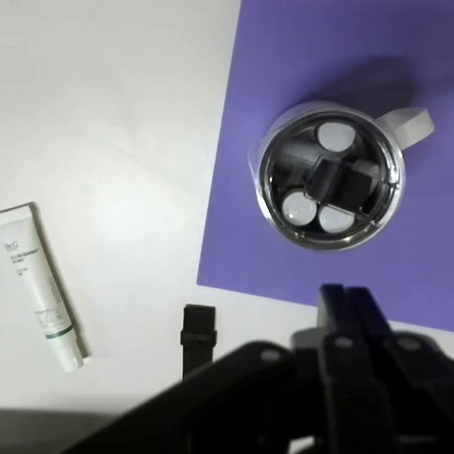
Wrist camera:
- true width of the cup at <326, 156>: 9 centimetres
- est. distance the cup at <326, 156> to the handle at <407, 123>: 6 centimetres
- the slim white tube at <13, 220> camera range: 42 centimetres
